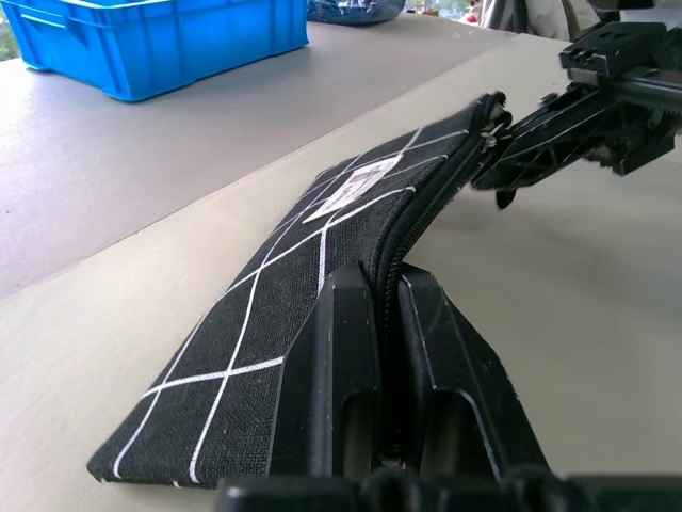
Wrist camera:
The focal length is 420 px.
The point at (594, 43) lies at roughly 19.4cm from the camera.
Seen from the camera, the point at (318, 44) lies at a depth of 56.6cm.
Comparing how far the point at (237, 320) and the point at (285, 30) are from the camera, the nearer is the point at (237, 320).
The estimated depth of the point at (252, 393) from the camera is 11.2cm.
